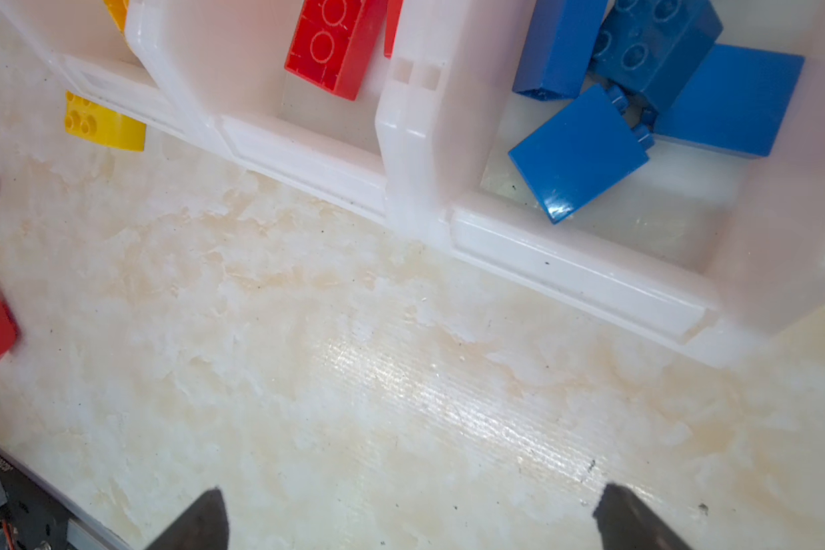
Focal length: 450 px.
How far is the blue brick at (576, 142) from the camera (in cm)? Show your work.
Actual size ≈ 3.1 cm
Opposite edges: (557, 114), (608, 188)
Size in the image = sqrt((608 - 557)^2 + (188 - 114)^2) = 90 px
Depth = focal length * actual size / size in the image = 450 * 3.1 / 90 = 15.5 cm
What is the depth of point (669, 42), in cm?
14.9
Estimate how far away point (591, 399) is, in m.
0.205
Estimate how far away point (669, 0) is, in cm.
15.0
